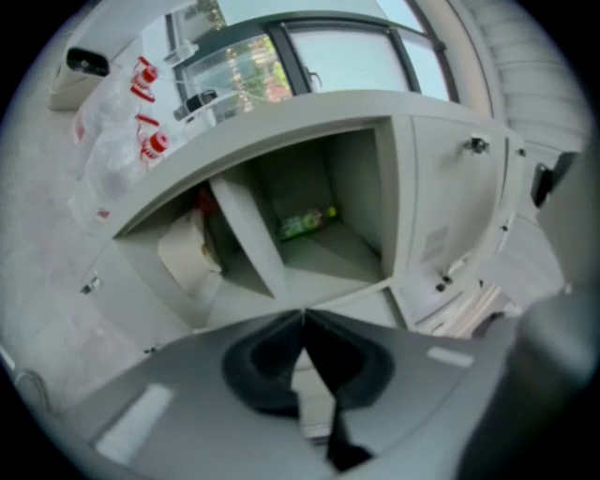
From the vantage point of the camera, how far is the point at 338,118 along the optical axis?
106 millimetres

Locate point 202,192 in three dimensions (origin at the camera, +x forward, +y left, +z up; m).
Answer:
(0.386, 0.318, 0.149)

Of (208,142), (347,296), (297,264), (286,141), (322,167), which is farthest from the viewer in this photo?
(322,167)

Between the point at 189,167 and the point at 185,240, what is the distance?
223mm

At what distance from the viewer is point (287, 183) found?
481 mm

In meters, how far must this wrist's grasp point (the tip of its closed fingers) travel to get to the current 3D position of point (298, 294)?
0.18

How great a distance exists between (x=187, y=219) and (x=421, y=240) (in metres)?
0.47

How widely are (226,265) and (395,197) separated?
0.48 metres

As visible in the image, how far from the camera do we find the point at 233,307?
294 mm

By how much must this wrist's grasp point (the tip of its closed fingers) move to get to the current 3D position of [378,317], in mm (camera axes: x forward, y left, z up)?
(91, -119, -76)

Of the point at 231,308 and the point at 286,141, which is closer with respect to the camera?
the point at 286,141

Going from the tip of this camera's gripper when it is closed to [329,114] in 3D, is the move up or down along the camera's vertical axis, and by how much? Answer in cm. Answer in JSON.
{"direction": "up", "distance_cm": 16.8}

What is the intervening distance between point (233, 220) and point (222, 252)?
0.31 metres

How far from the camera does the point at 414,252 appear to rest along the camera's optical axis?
200 millimetres

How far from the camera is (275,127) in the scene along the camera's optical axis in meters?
0.10

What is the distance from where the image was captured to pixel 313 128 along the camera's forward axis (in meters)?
0.11

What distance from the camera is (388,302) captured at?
20.8 cm

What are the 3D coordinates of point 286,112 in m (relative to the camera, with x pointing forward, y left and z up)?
(0.099, 0.013, 0.111)

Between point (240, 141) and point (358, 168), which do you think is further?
point (358, 168)

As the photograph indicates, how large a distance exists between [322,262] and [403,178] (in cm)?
25.2

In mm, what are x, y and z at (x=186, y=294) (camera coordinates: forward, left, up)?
(253, 258, -125)

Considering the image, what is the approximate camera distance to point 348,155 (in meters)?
0.28

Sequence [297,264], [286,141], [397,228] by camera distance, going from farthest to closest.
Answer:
[297,264]
[397,228]
[286,141]

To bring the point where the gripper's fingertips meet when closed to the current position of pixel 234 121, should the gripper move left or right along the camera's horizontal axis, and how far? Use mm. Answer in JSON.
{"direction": "left", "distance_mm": 66}

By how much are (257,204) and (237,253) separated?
0.28 metres

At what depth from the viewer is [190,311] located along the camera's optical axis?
0.25 m
